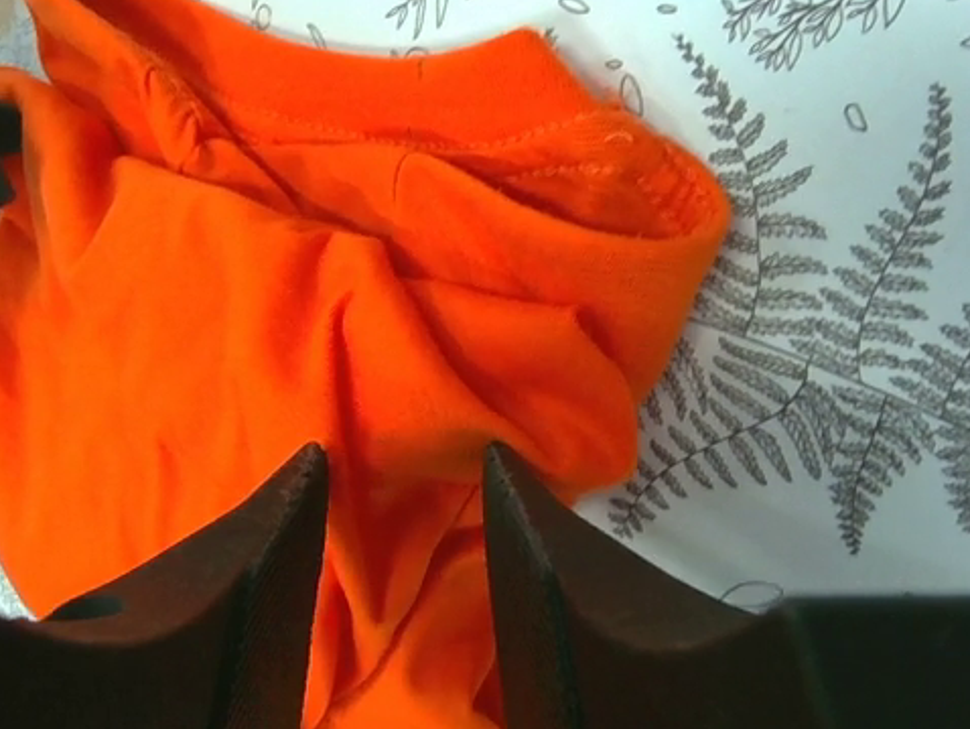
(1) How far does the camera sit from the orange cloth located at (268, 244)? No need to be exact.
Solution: 172 millimeters
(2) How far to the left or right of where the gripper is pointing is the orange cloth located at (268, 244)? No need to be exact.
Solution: 29 millimeters left
